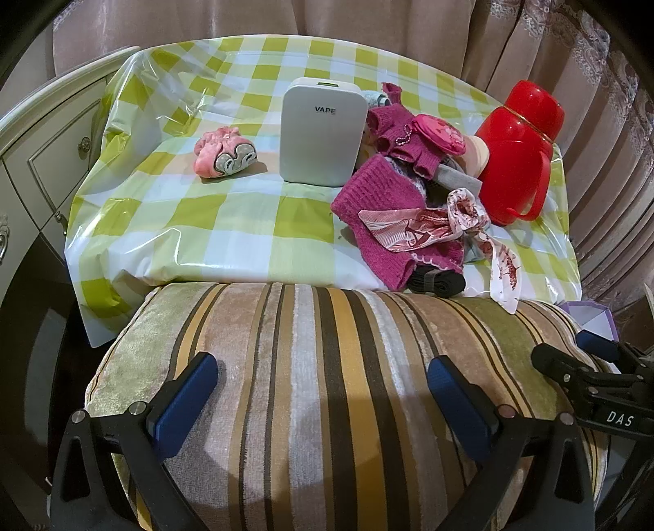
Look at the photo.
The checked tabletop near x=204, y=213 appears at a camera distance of 22.4cm.
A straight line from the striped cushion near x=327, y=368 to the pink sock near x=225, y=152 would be 26.2cm long.
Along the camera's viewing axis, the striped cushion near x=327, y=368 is 10.9cm out.
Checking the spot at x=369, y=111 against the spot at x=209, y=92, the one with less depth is the spot at x=369, y=111.
